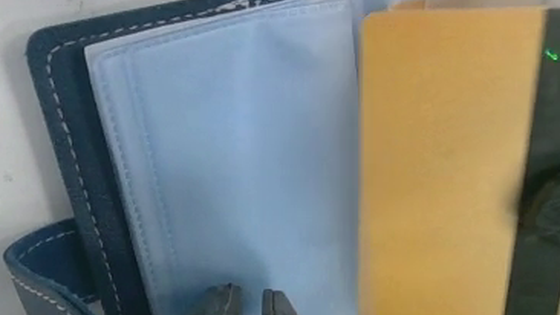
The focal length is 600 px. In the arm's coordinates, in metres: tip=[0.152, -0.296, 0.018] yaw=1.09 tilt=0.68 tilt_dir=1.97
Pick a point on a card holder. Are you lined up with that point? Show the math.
Card holder: at (201, 113)
Spot straight below the gripper: (247, 294)
Gap right in the image ≈ -0.010 m
Gap up in the image ≈ 0.045 m
Image right, in the arm's axes = (cos(yaw), sin(yaw)) = (cos(1.09), sin(1.09)) = (0.462, 0.887)
Image up, in the arm's axes = (-sin(yaw), cos(yaw)) = (-0.887, 0.462)
Move = gap right * image right + gap up * image up = -0.010 * (0.462, 0.887) + 0.045 * (-0.887, 0.462) = (-0.045, 0.012) m
New position = tip + move = (0.152, -0.296) + (-0.045, 0.012) = (0.107, -0.284) m
Length of the move = sqrt((-0.045)^2 + 0.012^2) = 0.047 m
Lined up (within 0.02 m)? 0.047 >= 0.02, so no
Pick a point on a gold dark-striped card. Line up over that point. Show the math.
Gold dark-striped card: at (485, 101)
Spot straight below the gripper: (247, 294)
Gap right in the image ≈ 0.042 m
Gap up in the image ≈ 0.049 m
Image right, in the arm's axes = (cos(yaw), sin(yaw)) = (cos(1.09), sin(1.09)) = (0.462, 0.887)
Image up, in the arm's axes = (-sin(yaw), cos(yaw)) = (-0.887, 0.462)
Move = gap right * image right + gap up * image up = 0.042 * (0.462, 0.887) + 0.049 * (-0.887, 0.462) = (-0.024, 0.060) m
New position = tip + move = (0.152, -0.296) + (-0.024, 0.060) = (0.128, -0.236) m
Length of the move = sqrt((-0.024)^2 + 0.060^2) = 0.065 m
Lined up before the move (within 0.02 m)? 0.065 >= 0.02, so no
